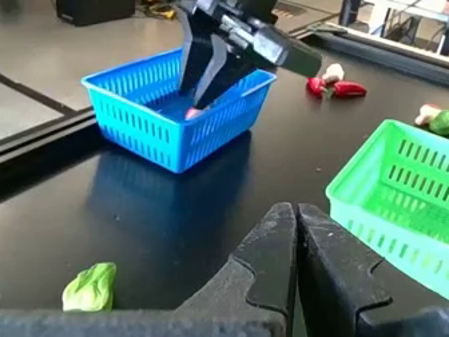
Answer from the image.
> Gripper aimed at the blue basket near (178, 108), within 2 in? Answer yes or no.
no
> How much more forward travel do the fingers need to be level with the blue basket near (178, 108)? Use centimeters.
It's 33.3 cm.
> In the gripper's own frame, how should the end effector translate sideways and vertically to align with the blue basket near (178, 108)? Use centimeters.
It's 9.4 cm to the left and 5.5 cm down in the gripper's frame.
